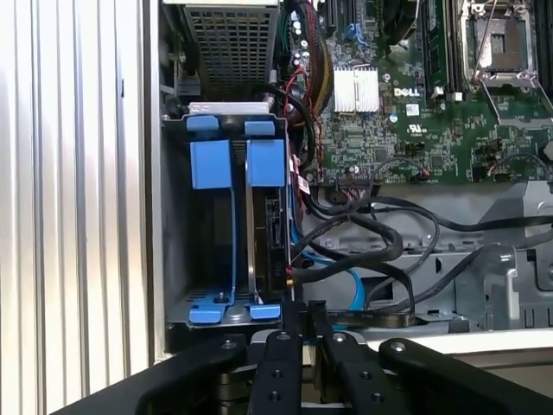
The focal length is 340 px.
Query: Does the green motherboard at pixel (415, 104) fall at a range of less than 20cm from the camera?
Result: no
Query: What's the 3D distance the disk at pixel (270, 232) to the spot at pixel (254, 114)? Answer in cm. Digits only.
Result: 6.6
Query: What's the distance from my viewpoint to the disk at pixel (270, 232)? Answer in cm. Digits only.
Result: 19.0
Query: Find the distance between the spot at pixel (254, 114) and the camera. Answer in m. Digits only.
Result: 0.191
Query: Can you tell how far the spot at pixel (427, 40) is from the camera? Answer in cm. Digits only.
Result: 33.8
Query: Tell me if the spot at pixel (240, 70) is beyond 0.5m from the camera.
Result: no
